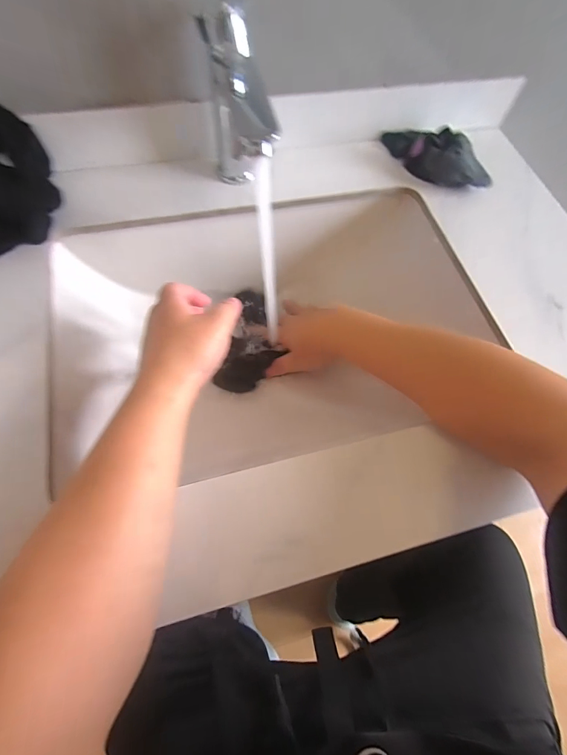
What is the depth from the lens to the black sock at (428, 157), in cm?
47.2
